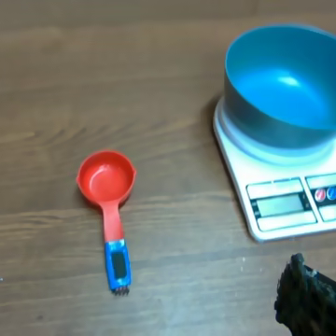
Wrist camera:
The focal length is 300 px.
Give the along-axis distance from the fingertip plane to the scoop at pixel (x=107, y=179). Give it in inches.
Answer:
9.8 inches from the fingertips.
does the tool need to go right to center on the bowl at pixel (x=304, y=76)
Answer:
yes
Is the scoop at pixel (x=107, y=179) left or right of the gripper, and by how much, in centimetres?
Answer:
4.0 centimetres left.
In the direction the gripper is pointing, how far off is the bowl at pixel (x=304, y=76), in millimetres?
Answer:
Approximately 340 millimetres.
